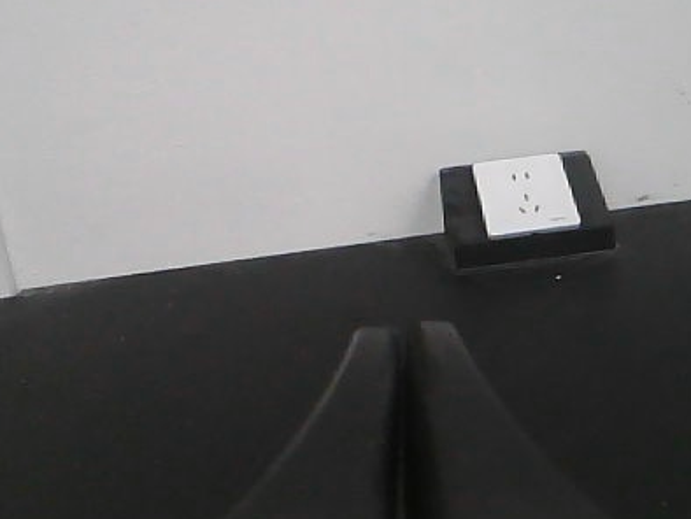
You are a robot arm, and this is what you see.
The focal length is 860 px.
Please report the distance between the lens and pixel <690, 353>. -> Around 60.9 cm.
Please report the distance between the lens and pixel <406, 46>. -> Around 78.2 cm.
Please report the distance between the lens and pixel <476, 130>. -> Around 81.8 cm.
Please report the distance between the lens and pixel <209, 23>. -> Around 77.1 cm.
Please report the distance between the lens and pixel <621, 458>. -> Around 52.1 cm.
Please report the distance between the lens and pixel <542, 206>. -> Around 77.7 cm.
